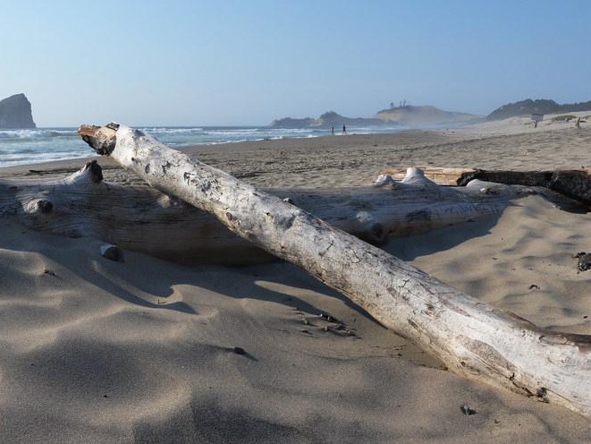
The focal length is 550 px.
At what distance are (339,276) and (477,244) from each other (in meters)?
1.85

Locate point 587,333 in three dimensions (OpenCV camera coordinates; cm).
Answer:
(130, 50, 264)

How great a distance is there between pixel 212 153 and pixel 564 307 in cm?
1378

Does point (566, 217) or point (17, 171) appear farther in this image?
point (17, 171)

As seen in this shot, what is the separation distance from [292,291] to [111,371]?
4.84ft

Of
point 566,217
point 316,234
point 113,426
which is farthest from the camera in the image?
point 566,217

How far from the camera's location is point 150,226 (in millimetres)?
3428

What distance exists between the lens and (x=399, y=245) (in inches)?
165

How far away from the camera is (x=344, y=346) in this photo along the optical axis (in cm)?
250

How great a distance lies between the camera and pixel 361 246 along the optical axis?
8.80 ft

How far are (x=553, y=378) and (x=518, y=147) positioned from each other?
41.8 feet

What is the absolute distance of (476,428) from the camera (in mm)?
1903

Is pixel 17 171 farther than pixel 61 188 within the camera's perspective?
Yes

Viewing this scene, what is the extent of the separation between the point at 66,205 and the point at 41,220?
19 centimetres

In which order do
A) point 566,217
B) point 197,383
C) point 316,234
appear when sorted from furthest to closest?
point 566,217, point 316,234, point 197,383

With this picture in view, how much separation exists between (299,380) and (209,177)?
1596 millimetres

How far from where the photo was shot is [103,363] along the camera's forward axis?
6.14 ft

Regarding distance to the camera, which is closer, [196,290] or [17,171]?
[196,290]

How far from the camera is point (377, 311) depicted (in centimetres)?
257

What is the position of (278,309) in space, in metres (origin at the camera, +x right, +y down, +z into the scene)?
(-0.09, 0.45, 2.84)

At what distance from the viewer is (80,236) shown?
10.4 ft

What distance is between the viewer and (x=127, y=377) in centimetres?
183

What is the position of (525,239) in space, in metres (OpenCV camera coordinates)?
(1.65, 0.13, 4.22)
